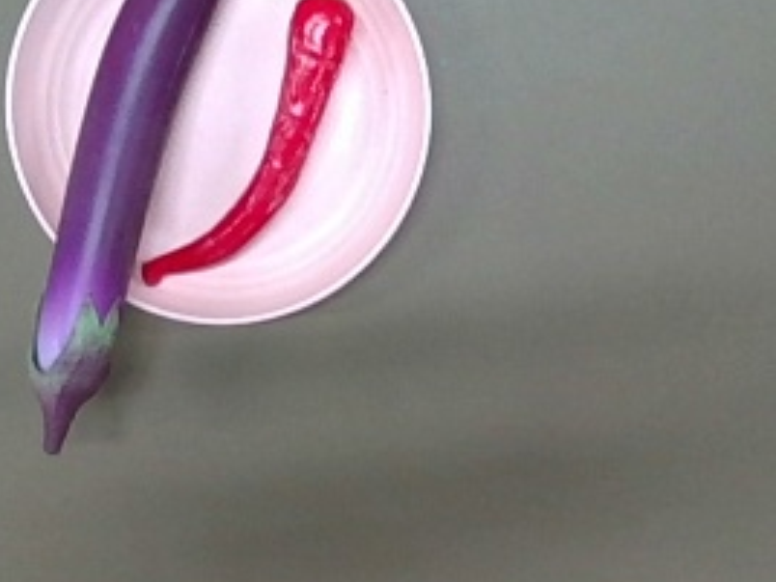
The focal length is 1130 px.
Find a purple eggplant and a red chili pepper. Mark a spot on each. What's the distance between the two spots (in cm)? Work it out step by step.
Purple eggplant: at (160, 24), depth ≈ 49.3 cm
Red chili pepper: at (322, 15), depth ≈ 51.0 cm
Offset in the image plane ≈ 7.2 cm
Depth offset = 51.0 - 49.3 = 1.7 cm
Straight-line distance = sqrt(offset in the image plane^2 + depth offset^2) = sqrt(7.2^2 + 1.7^2) = 7.4 cm
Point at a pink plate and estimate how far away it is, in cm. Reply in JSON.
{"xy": [348, 207], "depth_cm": 54.0}
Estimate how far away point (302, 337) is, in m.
0.561
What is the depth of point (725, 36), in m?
0.525
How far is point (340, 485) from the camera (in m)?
0.574
